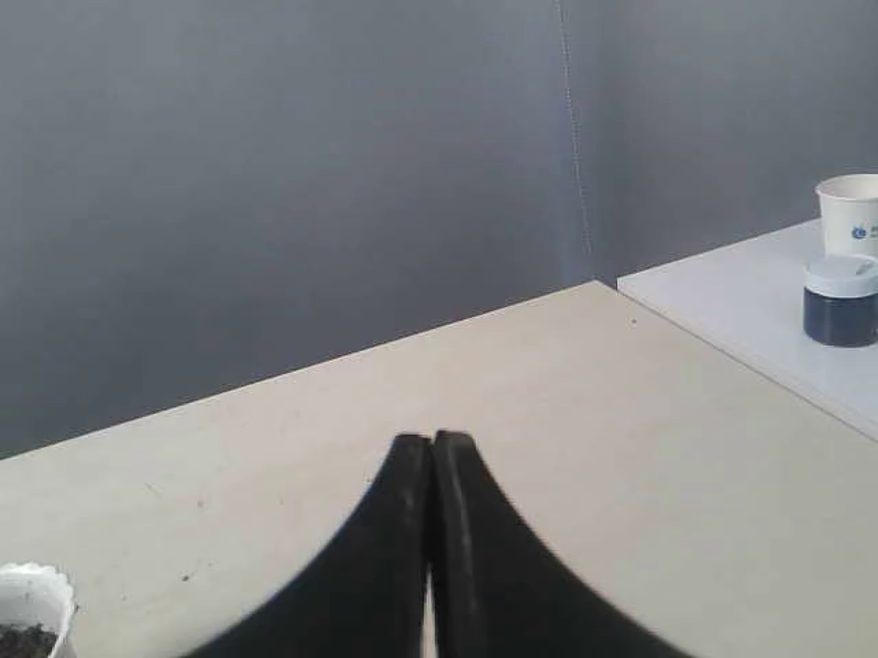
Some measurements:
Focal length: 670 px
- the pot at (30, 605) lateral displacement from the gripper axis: left by 21 cm
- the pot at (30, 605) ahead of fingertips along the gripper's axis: 18 cm
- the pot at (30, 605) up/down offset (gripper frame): down by 20 cm
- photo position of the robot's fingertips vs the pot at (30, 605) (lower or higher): higher
